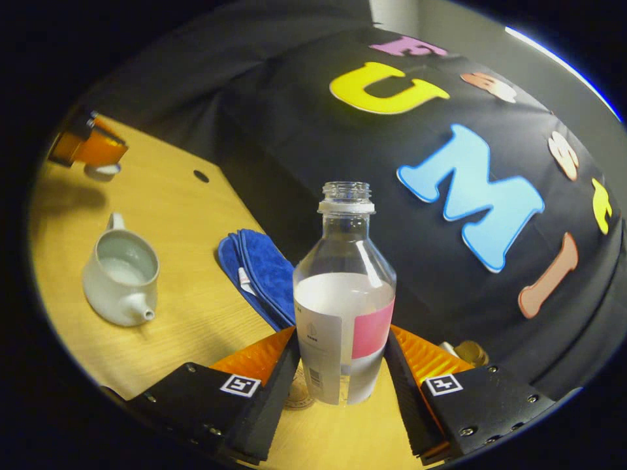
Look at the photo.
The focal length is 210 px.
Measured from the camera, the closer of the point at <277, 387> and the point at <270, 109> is the point at <277, 387>.
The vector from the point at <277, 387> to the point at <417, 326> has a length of 19 in.
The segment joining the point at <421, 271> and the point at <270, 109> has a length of 29 in.
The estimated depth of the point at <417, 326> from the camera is 17 in.
